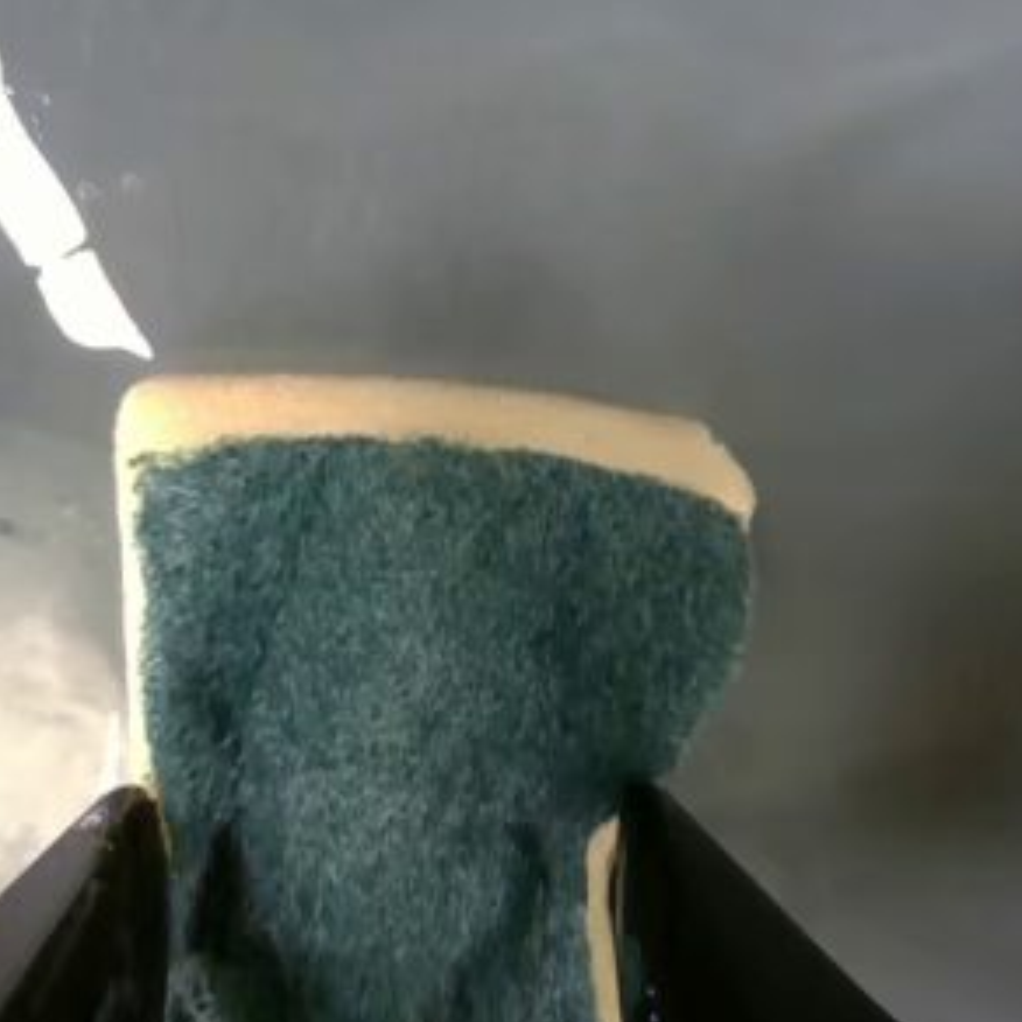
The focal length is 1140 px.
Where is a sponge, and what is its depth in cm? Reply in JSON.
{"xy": [439, 568], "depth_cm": 8.6}
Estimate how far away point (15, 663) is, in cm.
11.5
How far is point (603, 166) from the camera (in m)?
0.110
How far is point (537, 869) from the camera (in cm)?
9.1
